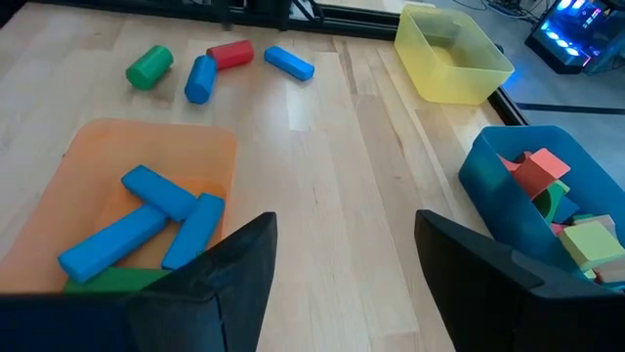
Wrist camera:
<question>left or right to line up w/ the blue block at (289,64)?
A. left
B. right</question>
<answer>A. left</answer>
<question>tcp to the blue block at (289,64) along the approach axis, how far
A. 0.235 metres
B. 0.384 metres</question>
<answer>B. 0.384 metres</answer>
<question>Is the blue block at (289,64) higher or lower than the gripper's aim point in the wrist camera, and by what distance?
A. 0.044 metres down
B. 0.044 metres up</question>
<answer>B. 0.044 metres up</answer>
